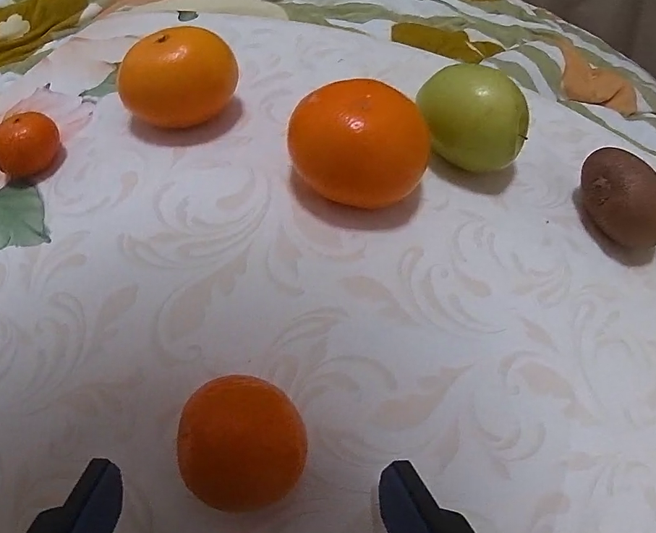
Let me know the depth of the point at column 238, row 190.
A) 11 centimetres B) 6 centimetres C) 34 centimetres D) 19 centimetres
Answer: D
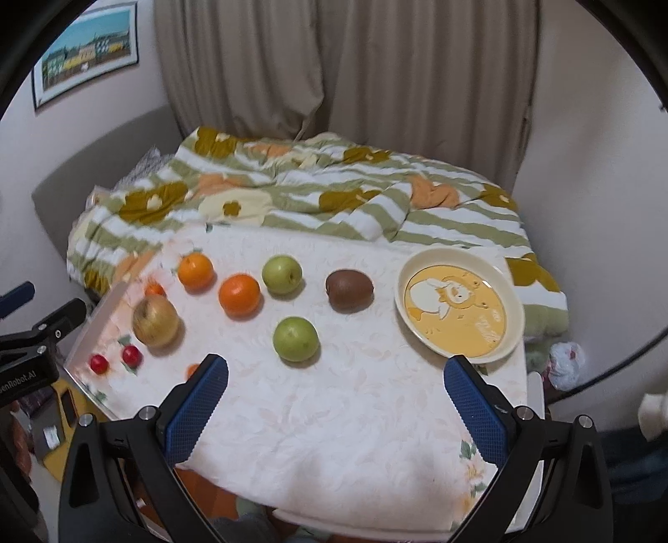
Let me know the depth of the point at column 271, row 381.
A) 28 centimetres B) 60 centimetres
Answer: A
